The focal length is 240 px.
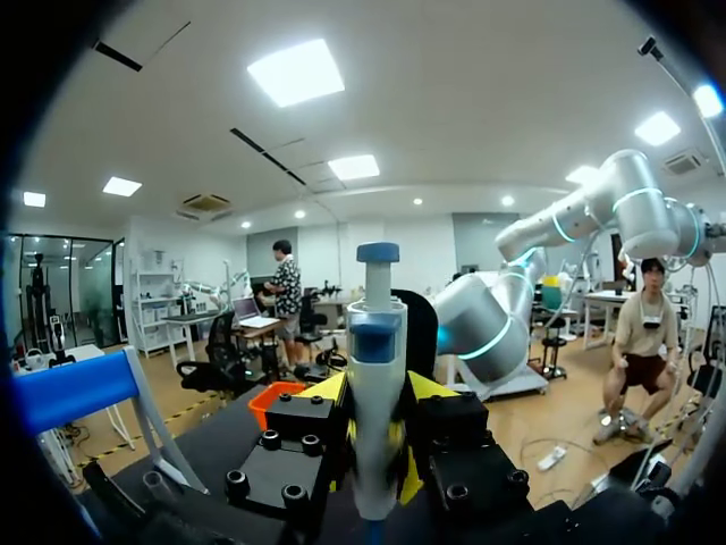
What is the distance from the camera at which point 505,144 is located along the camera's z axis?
7.367ft

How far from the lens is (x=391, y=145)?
8.198ft

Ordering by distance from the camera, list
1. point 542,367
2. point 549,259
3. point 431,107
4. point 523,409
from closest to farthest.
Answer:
point 523,409 → point 431,107 → point 542,367 → point 549,259

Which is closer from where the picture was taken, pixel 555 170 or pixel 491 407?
pixel 491 407

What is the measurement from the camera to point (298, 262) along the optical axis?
18.863 feet

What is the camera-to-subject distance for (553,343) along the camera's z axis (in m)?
1.901

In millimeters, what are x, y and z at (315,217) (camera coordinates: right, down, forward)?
(-1286, -1467, 5058)

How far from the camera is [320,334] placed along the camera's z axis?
280.6 cm

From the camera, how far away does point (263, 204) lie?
395.4cm

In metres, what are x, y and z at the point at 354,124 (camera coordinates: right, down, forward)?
(-0.198, -1.589, 2.011)

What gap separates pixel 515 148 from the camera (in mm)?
2268

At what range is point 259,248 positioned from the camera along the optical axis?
5938 millimetres

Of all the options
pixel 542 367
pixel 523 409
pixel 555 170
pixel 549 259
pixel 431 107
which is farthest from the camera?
pixel 549 259

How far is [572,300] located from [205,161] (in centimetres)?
572.6

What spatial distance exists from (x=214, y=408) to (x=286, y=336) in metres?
1.181

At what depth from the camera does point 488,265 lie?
504.3cm

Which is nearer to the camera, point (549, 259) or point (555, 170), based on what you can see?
point (555, 170)

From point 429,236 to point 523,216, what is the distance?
8.110ft

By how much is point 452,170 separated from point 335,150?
1753 millimetres

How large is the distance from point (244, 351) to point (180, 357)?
62.10 inches

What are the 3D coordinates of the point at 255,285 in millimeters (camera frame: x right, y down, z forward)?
(-3030, 37, 5637)

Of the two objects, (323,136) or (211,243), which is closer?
(323,136)

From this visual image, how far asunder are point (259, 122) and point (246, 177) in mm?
1312
